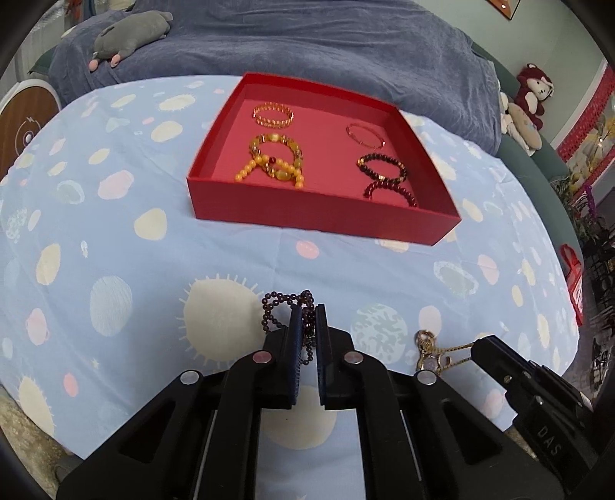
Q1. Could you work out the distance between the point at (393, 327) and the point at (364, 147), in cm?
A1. Roughly 24cm

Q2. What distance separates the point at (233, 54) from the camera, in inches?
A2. Roughly 23in

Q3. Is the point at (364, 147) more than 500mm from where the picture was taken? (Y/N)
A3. N

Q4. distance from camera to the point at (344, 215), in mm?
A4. Roughly 186mm

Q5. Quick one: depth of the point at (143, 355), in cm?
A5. Roughly 12cm

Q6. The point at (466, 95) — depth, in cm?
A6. Roughly 84cm

